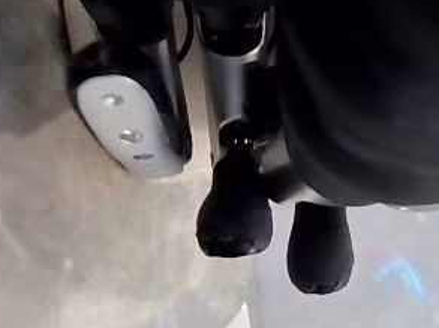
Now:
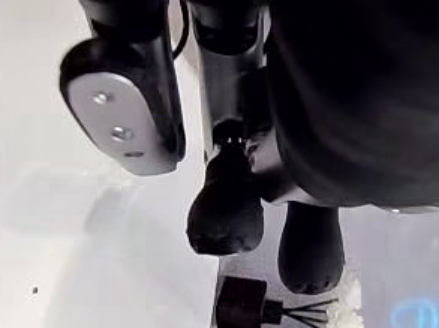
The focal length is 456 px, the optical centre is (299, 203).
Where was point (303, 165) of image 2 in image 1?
on the gripper
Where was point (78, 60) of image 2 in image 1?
on the gripper
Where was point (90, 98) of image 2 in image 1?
on the gripper
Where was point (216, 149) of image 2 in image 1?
on the gripper
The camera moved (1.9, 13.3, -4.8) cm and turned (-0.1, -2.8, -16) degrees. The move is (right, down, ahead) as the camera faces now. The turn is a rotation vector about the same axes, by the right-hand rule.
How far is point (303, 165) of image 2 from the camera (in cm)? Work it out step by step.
In image 1: it moves with the camera, so can't triangulate
Estimated depth ~ 8.2 cm
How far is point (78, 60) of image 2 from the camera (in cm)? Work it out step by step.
In image 1: it moves with the camera, so can't triangulate
Estimated depth ~ 9.7 cm
